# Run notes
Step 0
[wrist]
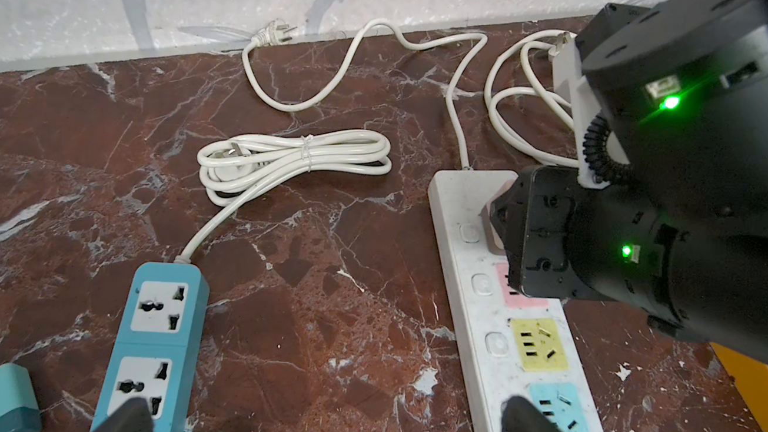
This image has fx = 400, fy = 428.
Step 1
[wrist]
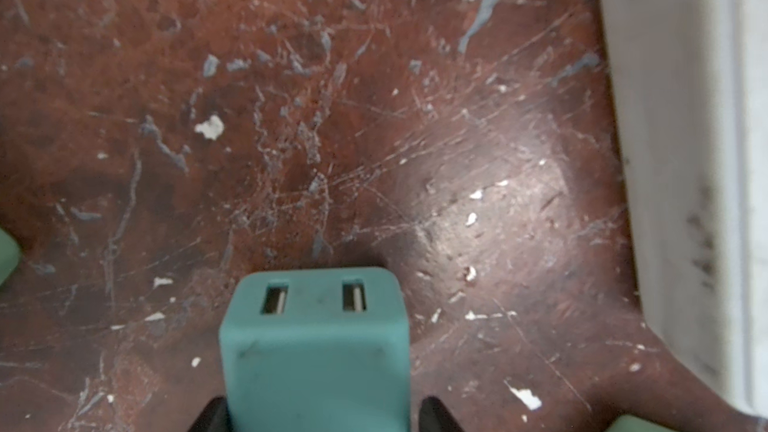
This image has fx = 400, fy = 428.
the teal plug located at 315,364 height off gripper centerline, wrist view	up 2.2 centimetres
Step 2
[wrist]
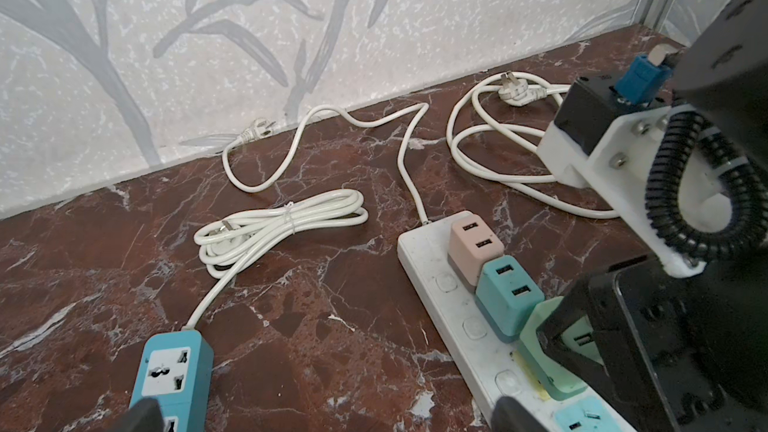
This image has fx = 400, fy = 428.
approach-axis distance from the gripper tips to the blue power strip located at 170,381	15.6 centimetres
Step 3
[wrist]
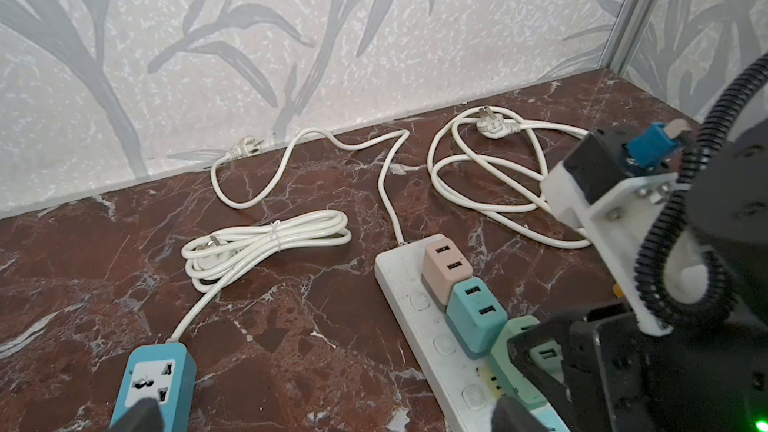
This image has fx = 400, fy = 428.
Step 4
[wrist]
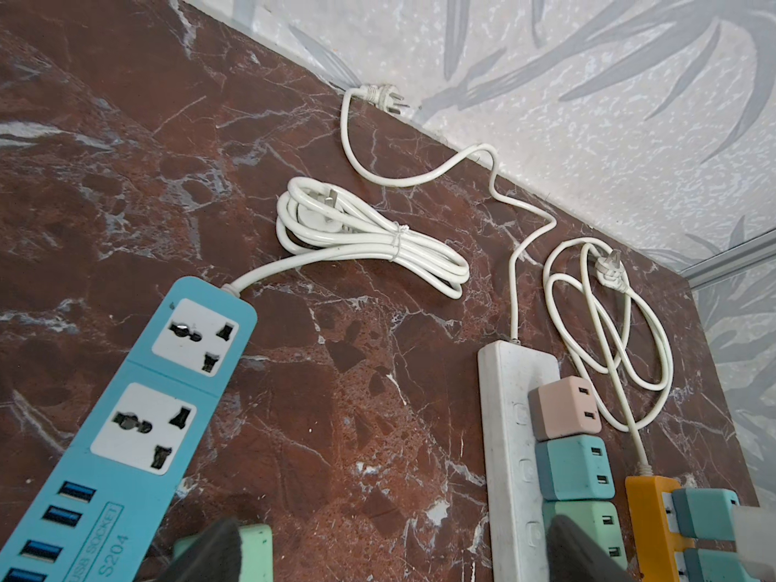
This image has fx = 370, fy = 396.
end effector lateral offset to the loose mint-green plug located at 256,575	left 6.8 centimetres
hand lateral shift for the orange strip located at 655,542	right 25.7 centimetres
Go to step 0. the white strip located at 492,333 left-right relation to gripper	right
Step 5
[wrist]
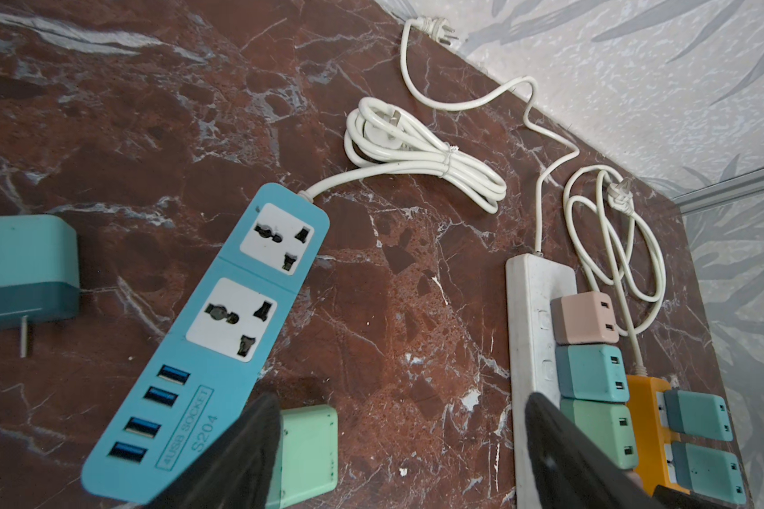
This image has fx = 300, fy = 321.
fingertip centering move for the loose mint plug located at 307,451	left 5.2 centimetres; down 8.8 centimetres
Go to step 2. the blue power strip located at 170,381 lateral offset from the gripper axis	left 11.9 centimetres
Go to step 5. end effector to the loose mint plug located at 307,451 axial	4.1 centimetres
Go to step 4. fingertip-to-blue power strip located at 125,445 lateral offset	left 12.6 centimetres
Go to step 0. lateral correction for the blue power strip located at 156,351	left 11.4 centimetres
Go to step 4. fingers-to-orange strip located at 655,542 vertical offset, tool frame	down 24.7 centimetres
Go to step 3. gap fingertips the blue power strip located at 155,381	28.1 centimetres
